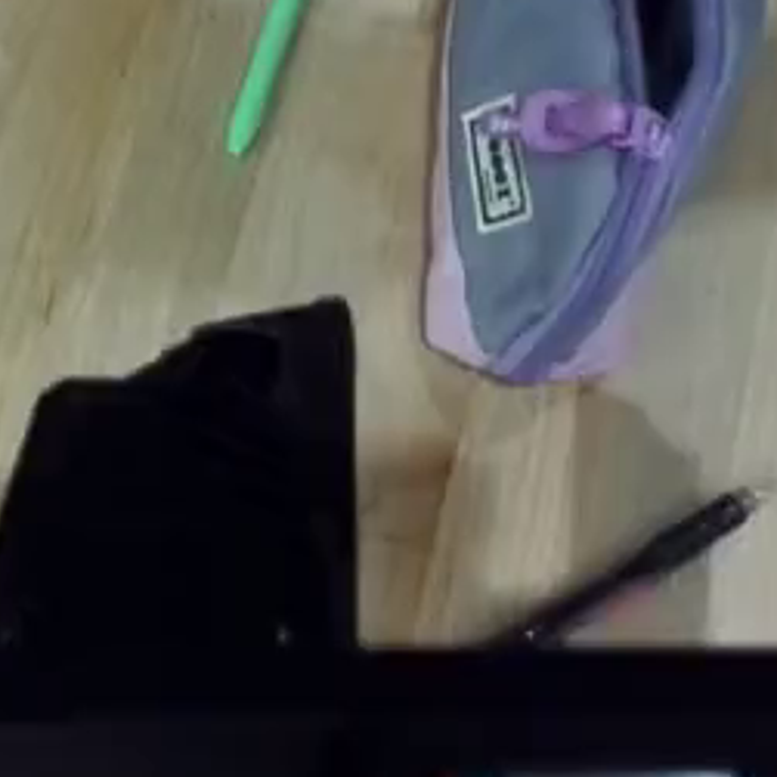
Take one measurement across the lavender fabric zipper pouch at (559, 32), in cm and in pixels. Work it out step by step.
Real size ≈ 9.8 cm
Edge pixels: (446, 24), (754, 47)
Apparent size = √((754 - 446)² + (47 - 24)²) = 309 px
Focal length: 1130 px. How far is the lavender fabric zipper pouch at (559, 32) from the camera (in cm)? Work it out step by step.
Depth = focal length × real size / apparent size = 1130 × 9.8 / 309 = 35.8 cm
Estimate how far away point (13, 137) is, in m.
0.40
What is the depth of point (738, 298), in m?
0.40
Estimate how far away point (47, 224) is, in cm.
38.9
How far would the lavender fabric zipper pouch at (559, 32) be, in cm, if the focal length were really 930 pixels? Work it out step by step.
Depth = focal length × real size / apparent size = 930 × 9.8 / 309 = 29.5 cm
